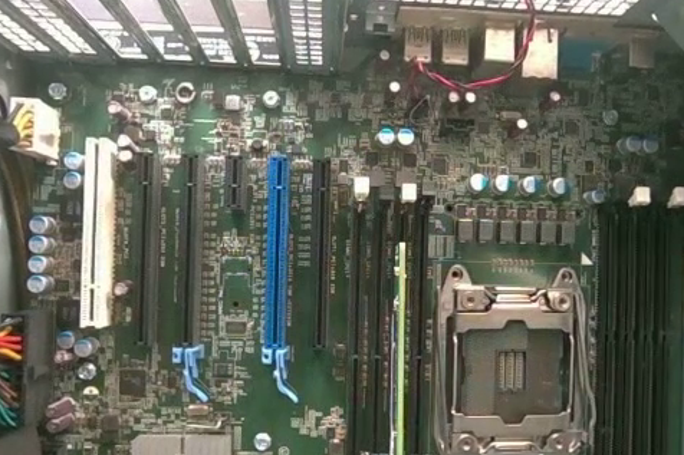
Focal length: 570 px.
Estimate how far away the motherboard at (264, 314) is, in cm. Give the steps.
True size ≈ 26.3 cm
Edges: (56, 321), (600, 303)
Size in the image = √((600 − 56)² + (321 − 303)²) = 544 px
Distance = focal length × true size / size in the image = 570 × 26.3 / 544 = 27.6 cm
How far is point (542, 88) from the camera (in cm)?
28.3
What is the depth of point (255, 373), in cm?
27.1
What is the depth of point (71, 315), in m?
0.260
